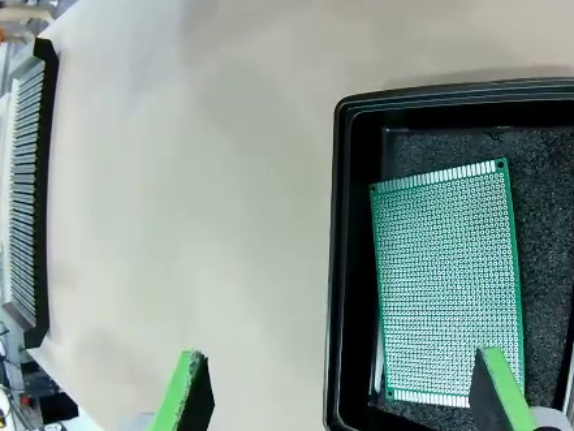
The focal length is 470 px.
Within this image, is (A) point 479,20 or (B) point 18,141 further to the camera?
(B) point 18,141

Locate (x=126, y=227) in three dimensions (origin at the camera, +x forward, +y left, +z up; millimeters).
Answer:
(468, 167, -11)

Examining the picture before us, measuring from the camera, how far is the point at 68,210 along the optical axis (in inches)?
23.20

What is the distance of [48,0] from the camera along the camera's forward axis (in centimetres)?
357.1

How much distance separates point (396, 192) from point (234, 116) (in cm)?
15.5

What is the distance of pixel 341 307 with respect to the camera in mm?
243

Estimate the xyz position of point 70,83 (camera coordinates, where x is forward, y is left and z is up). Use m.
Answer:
(0.599, 0.308, 0.186)

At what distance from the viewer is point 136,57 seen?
0.460 m

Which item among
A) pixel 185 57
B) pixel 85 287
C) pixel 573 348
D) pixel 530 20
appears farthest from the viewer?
pixel 85 287

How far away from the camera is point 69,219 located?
0.586 m

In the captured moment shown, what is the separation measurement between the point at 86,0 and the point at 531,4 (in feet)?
1.985

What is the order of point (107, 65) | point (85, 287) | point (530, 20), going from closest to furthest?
point (530, 20) → point (107, 65) → point (85, 287)

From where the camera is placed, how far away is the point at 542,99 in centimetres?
17.3

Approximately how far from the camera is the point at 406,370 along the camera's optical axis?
0.780 ft

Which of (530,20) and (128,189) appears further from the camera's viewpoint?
(128,189)

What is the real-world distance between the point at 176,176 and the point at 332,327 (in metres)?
0.218

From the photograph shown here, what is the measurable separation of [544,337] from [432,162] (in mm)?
104

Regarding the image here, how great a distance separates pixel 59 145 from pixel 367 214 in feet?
1.773

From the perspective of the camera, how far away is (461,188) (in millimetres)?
216

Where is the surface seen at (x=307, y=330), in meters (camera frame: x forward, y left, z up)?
(0.297, -0.013, -0.074)

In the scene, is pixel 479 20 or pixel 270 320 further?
pixel 270 320

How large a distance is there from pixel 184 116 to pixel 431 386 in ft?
0.961

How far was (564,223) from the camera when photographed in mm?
182
